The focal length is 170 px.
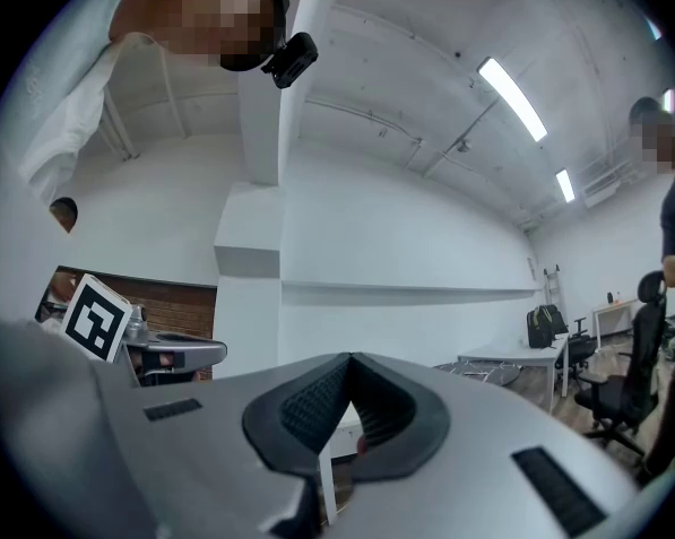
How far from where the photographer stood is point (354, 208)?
1.488 meters

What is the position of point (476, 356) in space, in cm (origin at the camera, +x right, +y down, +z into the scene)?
(134.1, 85.0, 124.4)

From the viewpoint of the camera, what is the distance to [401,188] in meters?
1.778

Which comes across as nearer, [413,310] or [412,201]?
[413,310]

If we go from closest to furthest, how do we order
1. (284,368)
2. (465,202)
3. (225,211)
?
(284,368), (225,211), (465,202)

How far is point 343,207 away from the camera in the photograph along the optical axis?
146.1 cm

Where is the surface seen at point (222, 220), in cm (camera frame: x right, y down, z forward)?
(-75.4, -31.7, 98.1)

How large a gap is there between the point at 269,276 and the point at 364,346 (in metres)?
0.906

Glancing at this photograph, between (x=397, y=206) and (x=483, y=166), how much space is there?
1786 millimetres

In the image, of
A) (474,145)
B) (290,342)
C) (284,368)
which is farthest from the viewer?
(474,145)

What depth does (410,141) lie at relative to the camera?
1606 millimetres

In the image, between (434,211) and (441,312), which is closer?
(441,312)

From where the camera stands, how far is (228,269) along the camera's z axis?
1.025m

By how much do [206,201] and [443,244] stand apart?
7.665 feet

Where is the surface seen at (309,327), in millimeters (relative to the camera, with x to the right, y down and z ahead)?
(-215, 433, 1236)

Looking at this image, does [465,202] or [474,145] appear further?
[465,202]

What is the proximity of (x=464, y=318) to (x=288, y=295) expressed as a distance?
1.901 metres

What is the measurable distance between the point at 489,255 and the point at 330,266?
229.4 cm

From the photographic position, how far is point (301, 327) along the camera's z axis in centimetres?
122.3

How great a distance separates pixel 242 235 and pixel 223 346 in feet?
3.118

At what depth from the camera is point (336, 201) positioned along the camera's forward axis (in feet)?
4.798

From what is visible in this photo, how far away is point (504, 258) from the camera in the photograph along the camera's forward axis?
6.727ft

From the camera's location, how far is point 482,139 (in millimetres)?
1449
